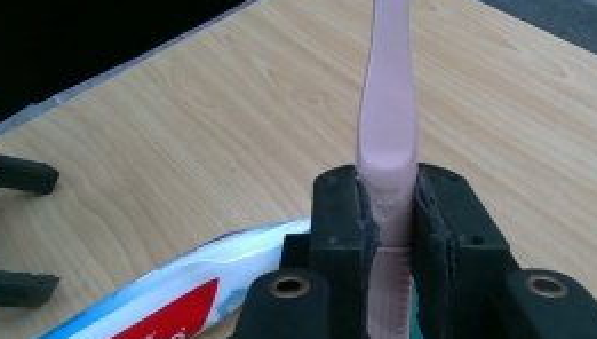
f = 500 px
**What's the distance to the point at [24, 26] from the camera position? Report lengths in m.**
0.700 metres.

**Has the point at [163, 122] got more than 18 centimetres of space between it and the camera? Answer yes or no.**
Yes.

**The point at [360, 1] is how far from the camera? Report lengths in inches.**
19.5 inches.

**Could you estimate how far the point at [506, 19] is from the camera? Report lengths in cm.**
44.4 centimetres.

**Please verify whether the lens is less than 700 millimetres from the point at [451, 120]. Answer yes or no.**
Yes.

